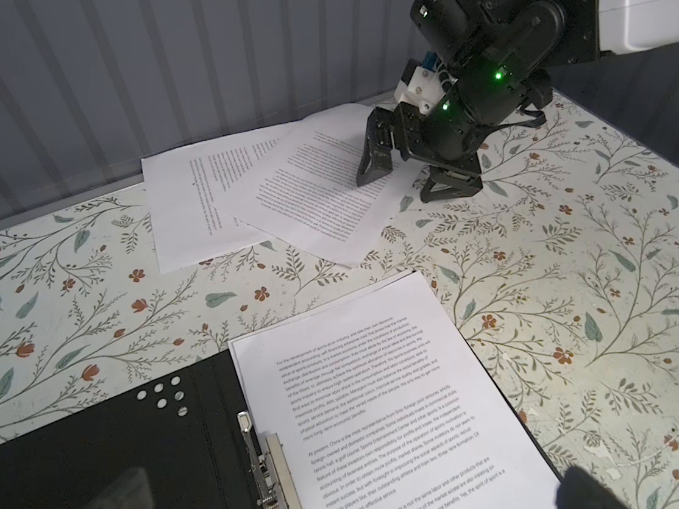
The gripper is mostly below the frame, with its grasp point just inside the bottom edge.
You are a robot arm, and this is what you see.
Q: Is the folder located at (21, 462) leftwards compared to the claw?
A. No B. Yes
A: B
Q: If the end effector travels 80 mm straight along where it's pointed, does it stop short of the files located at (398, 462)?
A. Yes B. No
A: A
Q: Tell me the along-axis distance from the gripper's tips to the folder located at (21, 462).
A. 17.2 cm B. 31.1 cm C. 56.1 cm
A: A
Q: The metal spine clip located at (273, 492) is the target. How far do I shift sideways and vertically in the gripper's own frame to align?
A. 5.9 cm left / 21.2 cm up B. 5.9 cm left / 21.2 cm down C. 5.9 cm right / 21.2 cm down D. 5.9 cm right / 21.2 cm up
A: B
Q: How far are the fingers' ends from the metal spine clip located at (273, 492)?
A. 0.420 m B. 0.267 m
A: B
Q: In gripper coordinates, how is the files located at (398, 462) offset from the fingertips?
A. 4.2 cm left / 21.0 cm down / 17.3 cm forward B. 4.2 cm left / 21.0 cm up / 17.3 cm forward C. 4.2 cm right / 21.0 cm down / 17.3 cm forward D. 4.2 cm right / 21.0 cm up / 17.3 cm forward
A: C
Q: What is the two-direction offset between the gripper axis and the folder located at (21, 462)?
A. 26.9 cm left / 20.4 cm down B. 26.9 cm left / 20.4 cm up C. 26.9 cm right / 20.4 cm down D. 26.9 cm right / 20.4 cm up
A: A
